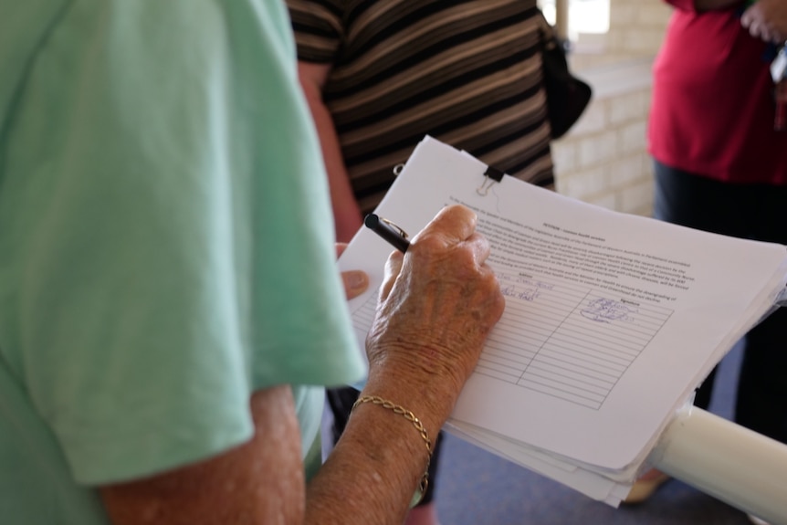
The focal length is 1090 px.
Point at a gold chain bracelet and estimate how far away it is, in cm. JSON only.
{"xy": [417, 427], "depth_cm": 62.7}
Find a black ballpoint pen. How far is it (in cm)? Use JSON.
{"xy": [388, 231], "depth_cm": 70.2}
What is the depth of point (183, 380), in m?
0.464
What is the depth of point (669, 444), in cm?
59.6
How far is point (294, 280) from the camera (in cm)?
49.2
